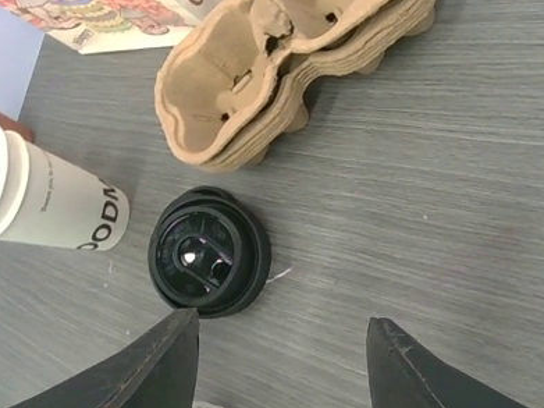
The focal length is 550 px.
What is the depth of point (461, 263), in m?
0.324
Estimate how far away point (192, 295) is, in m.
0.382
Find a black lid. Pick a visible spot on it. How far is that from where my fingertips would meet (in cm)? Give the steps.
Where the fingertips would meet: pixel (279, 332), depth ≈ 14.9 cm
Black lid: pixel (209, 245), depth ≈ 37.9 cm
Forward = object depth - fingertip depth = 37.9 - 14.9 = 23.0 cm
Right of the fingertips ≈ -5.3 cm
Down from the fingertips ≈ -3.2 cm
Total distance = √(forward² + right² + down²) = √(23.0² + (-5.3)² + (-3.2)²) = 23.8 cm
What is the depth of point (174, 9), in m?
0.430
